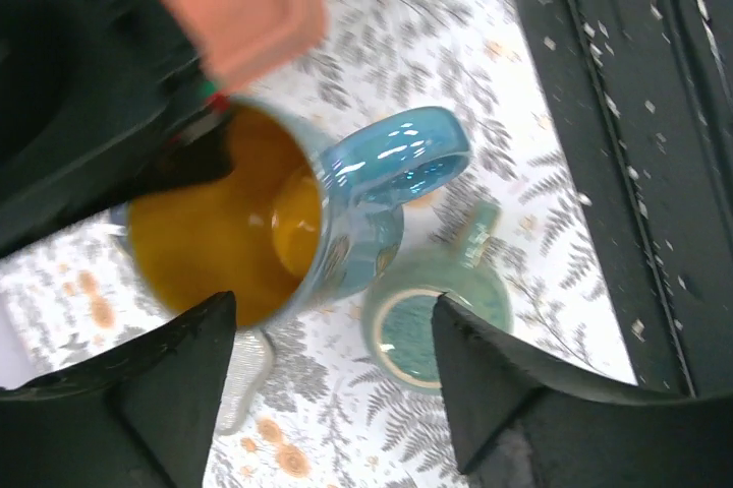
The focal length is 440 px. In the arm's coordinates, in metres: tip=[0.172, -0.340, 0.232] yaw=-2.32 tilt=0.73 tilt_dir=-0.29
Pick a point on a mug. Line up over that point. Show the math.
Mug: pixel (439, 269)
Where the gripper would land: (438, 214)
Error right in the picture ≈ 0.014 m
Error up in the picture ≈ -0.024 m
Picture right, in the arm's axes = (cos(yaw), sin(yaw)) = (cos(-2.32), sin(-2.32)) = (-0.681, -0.732)
Picture up, in the arm's axes = (-sin(yaw), cos(yaw)) = (0.732, -0.681)
Move = error right × picture right + error up × picture up = 0.014 × (-0.681, -0.732) + (-0.024) × (0.732, -0.681) = (-0.027, 0.006) m
New position = tip + move = (0.172, -0.340) + (-0.027, 0.006) = (0.145, -0.334) m
Length of the move = √((-0.027)² + 0.006²) = 0.028 m
Lined up to begin with (within 0.02 m)? 0.028 ≥ 0.02, so no
